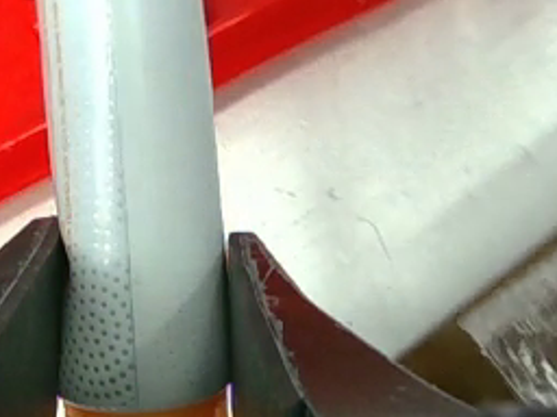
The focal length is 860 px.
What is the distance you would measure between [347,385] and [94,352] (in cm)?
5.7

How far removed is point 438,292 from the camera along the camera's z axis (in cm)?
35.6

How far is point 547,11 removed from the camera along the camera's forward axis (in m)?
0.359

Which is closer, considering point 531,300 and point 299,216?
point 531,300

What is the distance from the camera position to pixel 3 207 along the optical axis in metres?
0.383

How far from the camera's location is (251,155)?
0.371m

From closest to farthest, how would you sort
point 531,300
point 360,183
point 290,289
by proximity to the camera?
point 290,289
point 531,300
point 360,183

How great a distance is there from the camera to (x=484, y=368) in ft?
1.060

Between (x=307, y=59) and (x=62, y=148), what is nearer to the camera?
(x=62, y=148)

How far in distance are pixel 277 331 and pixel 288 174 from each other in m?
0.273

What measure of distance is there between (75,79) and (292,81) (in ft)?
0.821

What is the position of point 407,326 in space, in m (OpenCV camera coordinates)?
(0.051, 0.047, 0.357)

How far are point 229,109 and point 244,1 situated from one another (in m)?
0.048

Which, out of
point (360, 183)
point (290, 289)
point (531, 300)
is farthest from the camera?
point (360, 183)

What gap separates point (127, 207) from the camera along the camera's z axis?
126 millimetres

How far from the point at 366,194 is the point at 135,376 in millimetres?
245

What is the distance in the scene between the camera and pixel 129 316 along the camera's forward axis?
0.416 feet

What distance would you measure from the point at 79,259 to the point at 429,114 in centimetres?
25.5

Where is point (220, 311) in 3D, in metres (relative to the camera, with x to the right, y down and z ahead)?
(-0.009, 0.016, 0.135)

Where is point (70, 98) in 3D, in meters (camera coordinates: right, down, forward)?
(-0.032, -0.017, 0.127)

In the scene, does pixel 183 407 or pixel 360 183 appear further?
pixel 360 183

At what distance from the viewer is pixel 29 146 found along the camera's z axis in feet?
1.102

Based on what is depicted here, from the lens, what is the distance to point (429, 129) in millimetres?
362
